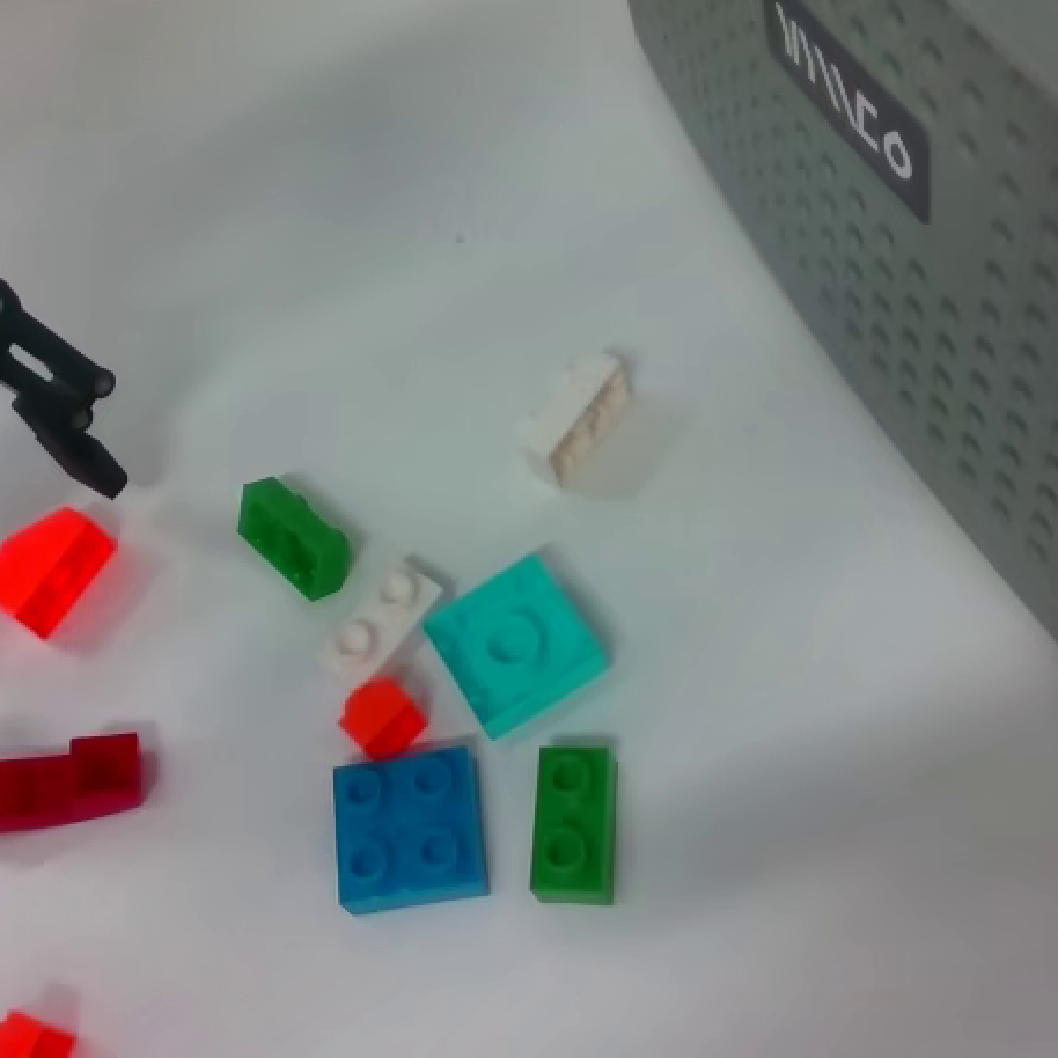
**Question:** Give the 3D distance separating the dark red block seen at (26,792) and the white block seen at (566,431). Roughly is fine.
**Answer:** Straight line: 0.15 m.

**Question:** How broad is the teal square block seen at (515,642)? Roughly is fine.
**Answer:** roughly 0.03 m

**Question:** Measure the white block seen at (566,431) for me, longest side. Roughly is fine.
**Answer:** I'd put the white block seen at (566,431) at 0.03 m.

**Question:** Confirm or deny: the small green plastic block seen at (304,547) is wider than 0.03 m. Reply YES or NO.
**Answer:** NO

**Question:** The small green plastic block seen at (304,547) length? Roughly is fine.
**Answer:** 0.03 m, roughly.

